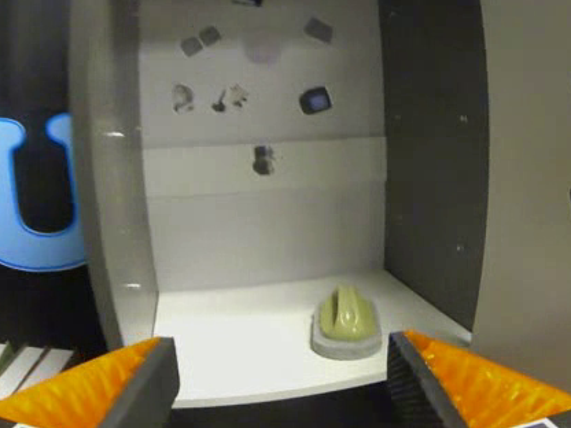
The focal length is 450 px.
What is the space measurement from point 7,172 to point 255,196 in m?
0.422

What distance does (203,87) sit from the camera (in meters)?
0.581

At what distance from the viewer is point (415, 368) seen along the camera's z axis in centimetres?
13.0

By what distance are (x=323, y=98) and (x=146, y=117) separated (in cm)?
26.0

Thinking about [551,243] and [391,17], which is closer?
[551,243]

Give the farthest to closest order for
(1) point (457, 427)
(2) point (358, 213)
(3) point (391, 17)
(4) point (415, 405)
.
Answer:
(2) point (358, 213) > (3) point (391, 17) > (4) point (415, 405) > (1) point (457, 427)

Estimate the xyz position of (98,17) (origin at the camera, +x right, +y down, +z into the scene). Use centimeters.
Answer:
(-14.9, -16.9, 28.8)

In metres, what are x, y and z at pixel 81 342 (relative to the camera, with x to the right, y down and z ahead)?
(-0.375, 0.291, 0.736)

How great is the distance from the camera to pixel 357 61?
62.0 cm

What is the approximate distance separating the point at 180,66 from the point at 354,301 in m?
0.420

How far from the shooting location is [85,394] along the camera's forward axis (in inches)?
4.41

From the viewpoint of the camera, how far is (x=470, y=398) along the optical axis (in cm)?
10.6

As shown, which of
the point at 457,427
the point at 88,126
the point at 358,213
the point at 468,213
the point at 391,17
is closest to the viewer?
the point at 457,427

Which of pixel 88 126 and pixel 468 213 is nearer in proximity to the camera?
pixel 88 126

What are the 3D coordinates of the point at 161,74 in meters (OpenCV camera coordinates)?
(-0.174, -0.214, 0.561)

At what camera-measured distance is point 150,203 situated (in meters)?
0.599

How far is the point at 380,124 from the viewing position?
65.2 centimetres

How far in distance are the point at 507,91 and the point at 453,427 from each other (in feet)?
1.114

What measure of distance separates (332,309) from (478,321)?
168 millimetres

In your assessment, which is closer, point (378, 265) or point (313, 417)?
point (313, 417)

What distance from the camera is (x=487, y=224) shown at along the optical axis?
1.283 feet

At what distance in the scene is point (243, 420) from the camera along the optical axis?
0.571m

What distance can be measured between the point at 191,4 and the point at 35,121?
1.111ft
